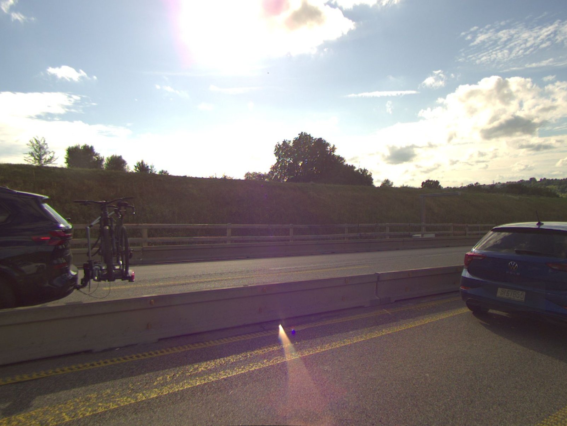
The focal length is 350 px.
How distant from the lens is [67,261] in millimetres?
4283

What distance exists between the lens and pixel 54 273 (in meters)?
4.21

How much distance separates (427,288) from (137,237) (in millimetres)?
5291

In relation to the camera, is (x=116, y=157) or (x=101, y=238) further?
(x=116, y=157)

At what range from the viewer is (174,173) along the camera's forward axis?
5404cm

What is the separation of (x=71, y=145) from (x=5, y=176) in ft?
67.4

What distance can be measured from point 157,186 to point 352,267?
1729 inches

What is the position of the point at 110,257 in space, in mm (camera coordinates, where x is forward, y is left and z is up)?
(4651, 2355, -575)

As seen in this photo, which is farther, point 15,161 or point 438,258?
point 15,161

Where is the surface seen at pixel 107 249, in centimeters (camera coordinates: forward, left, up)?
(458, 236, -47)

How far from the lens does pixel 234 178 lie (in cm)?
5925

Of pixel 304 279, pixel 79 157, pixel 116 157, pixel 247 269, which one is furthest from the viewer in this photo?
pixel 116 157

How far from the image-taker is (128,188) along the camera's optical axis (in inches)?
1798

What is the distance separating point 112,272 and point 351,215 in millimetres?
59246

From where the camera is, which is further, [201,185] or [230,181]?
[230,181]

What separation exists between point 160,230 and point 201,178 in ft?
169

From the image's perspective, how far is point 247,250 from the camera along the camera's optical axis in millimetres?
12542

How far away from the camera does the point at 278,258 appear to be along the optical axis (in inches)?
460

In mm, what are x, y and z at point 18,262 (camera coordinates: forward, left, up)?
(3993, 3126, -567)

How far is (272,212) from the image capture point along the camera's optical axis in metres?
53.4

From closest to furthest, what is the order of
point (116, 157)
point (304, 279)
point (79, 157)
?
point (304, 279) → point (79, 157) → point (116, 157)

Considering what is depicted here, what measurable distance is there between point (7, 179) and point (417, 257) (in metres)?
45.3

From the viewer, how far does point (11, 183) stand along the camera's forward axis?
126 ft
